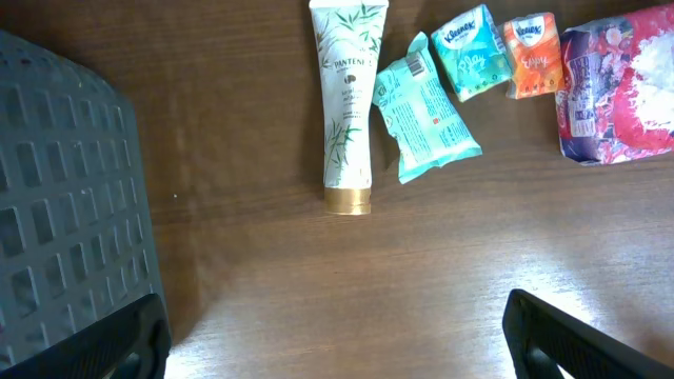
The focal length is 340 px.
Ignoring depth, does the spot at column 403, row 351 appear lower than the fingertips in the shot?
yes
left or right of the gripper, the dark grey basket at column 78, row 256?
left
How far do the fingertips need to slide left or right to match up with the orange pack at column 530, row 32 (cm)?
18.6 cm to the right
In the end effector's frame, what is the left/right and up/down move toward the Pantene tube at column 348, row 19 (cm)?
1.0 cm to the right / 7.5 cm up
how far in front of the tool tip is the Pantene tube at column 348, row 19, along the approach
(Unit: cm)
about 29.7 cm
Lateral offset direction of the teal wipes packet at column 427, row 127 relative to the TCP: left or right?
right
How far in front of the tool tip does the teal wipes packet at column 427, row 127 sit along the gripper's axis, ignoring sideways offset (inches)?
about 9.8 in
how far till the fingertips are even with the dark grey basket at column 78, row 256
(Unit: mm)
about 125 mm
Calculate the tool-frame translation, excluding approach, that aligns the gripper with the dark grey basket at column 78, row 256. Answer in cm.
18.5 cm to the left / 7.7 cm down
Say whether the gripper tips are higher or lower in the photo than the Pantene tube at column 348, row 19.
lower
